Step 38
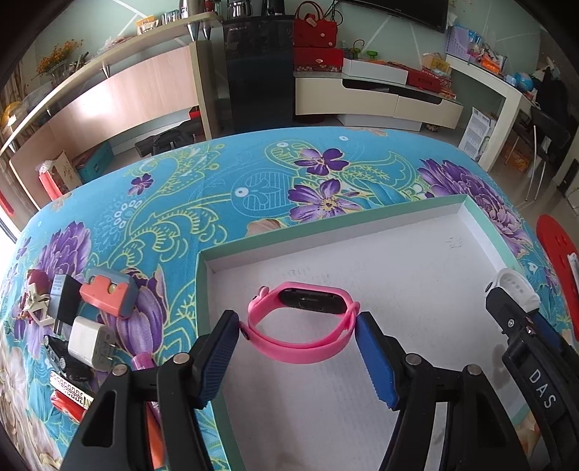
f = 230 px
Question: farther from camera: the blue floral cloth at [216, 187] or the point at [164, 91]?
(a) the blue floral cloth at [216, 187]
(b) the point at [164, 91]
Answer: (b)

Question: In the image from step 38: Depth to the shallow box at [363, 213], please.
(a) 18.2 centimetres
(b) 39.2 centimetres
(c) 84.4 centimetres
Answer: (a)

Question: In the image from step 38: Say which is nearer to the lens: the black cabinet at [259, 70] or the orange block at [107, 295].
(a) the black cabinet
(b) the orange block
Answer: (b)

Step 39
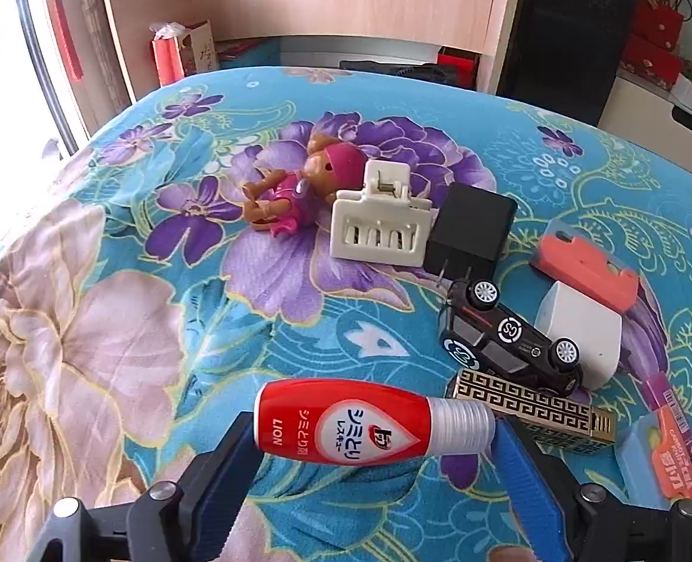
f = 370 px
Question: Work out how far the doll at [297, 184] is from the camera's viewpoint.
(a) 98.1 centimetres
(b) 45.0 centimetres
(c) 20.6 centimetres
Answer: (c)

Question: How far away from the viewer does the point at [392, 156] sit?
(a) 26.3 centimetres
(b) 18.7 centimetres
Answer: (a)

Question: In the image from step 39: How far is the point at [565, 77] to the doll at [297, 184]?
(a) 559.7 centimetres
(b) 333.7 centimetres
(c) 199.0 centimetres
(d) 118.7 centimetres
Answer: (d)

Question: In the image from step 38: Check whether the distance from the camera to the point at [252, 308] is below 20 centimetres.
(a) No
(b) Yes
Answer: (b)

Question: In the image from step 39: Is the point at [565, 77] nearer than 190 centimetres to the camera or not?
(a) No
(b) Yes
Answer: (b)

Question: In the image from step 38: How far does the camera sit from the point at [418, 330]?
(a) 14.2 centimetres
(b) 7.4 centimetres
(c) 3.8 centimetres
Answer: (a)

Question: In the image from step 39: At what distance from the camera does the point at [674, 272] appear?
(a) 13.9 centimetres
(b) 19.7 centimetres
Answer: (b)

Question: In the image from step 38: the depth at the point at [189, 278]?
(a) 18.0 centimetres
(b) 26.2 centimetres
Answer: (a)

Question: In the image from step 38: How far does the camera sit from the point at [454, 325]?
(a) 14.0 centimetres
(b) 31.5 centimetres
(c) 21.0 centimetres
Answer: (a)

